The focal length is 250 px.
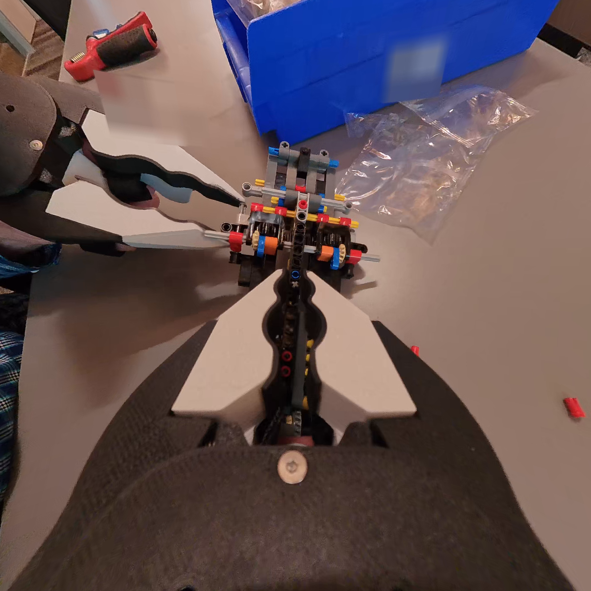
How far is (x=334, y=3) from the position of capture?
0.554 feet

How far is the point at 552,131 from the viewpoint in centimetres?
20.9

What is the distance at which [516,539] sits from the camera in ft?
0.143

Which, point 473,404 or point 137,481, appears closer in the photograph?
point 137,481

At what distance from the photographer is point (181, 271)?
0.230 metres

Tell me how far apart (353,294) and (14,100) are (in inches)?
9.26

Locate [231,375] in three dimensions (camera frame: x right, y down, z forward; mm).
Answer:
(-19, 23, 73)

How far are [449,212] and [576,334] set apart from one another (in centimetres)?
11.4

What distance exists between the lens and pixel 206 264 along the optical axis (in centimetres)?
22.8

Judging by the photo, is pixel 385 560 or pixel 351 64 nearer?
pixel 385 560

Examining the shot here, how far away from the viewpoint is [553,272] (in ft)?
0.553

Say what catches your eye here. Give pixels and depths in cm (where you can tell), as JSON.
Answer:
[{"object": "clear plastic bag", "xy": [432, 160]}, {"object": "blue bin", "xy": [319, 64], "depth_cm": 20.0}]

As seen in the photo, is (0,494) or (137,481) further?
(0,494)

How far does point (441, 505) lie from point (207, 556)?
0.133 feet

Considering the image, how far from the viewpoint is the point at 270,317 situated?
0.097 m

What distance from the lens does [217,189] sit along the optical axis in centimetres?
16.4

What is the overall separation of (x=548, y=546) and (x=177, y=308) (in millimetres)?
270

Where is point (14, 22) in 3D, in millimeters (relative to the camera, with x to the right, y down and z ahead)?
(-2882, -2797, 2544)
